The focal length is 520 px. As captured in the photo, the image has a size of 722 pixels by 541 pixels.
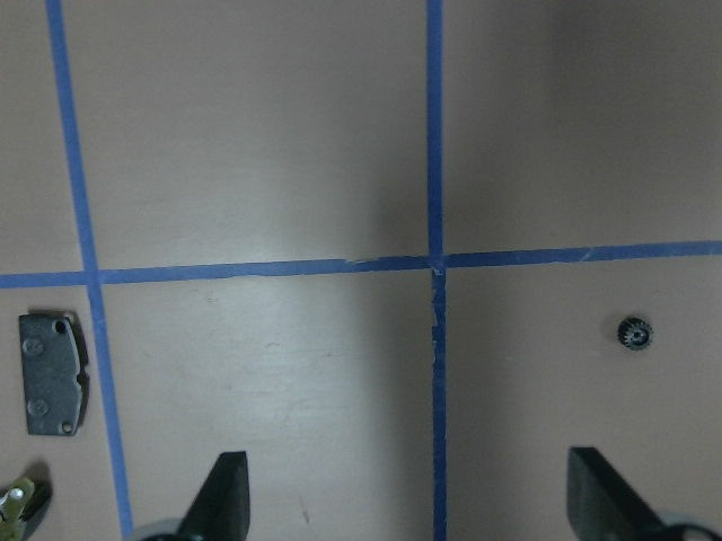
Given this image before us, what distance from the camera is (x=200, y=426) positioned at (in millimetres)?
387

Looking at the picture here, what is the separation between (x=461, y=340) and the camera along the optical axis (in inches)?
14.73

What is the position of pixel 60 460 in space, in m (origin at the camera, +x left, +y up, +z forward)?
(0.228, -0.141, 0.392)

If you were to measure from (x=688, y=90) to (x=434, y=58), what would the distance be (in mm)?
167

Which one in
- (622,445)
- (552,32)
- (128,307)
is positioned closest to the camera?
(552,32)

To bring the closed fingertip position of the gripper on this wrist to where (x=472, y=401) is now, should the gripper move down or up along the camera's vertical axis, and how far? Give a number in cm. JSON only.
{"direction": "down", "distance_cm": 3.7}

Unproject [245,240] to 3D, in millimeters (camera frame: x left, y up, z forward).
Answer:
(81, 22, 359)

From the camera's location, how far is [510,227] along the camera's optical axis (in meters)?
0.357

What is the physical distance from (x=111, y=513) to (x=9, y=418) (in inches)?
4.09

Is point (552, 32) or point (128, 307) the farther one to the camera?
point (128, 307)

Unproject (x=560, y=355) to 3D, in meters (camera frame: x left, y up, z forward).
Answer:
(-0.141, -0.060, 0.377)

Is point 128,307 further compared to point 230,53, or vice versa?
point 128,307

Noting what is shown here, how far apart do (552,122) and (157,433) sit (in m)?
0.355

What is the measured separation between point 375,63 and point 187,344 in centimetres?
23.1

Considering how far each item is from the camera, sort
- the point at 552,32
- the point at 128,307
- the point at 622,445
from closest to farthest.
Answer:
the point at 552,32 → the point at 128,307 → the point at 622,445

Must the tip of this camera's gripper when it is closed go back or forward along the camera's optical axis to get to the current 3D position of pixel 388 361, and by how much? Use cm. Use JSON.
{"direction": "forward", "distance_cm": 21.7}

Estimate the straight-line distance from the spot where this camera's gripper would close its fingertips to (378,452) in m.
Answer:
0.244

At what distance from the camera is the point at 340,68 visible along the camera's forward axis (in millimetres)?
336

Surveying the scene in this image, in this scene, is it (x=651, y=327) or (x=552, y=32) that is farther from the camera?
(x=651, y=327)

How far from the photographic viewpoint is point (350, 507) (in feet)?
1.315

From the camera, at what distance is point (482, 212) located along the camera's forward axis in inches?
13.99

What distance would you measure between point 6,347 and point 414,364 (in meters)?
0.293

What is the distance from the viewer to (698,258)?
363mm

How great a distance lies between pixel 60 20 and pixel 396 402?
33.9 cm

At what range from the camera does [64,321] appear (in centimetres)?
36.1

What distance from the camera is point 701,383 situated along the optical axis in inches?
15.03

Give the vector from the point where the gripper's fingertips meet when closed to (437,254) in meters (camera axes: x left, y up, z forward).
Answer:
(-0.038, 0.070, 0.201)
